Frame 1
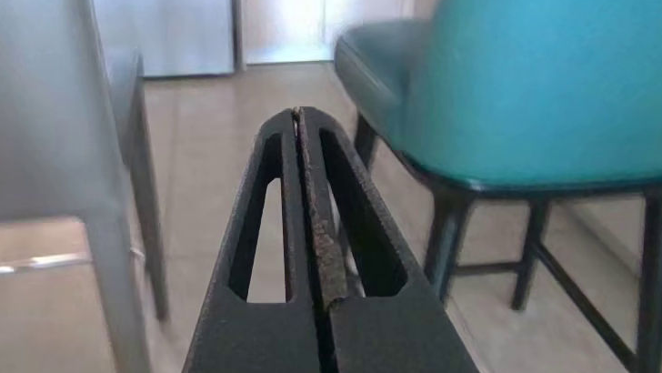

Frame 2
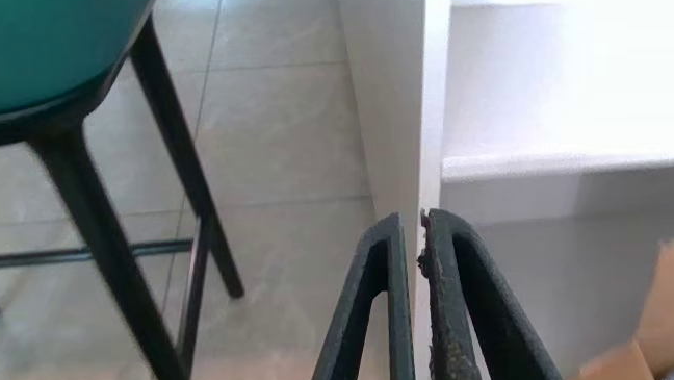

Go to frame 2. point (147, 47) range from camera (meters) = 0.806
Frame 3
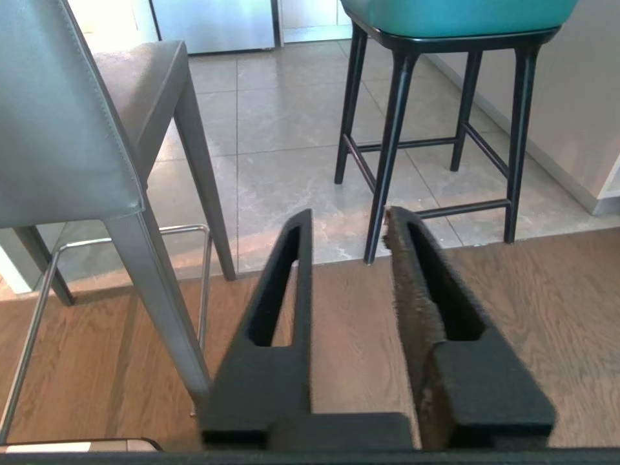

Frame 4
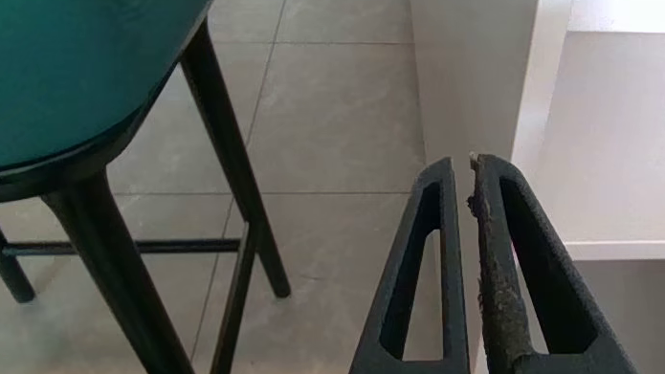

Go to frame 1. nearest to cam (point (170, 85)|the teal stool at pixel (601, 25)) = teal stool at pixel (601, 25)
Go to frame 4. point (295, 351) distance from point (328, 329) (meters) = 0.060
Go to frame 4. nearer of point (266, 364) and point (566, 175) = point (566, 175)
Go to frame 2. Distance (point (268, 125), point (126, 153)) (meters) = 0.309
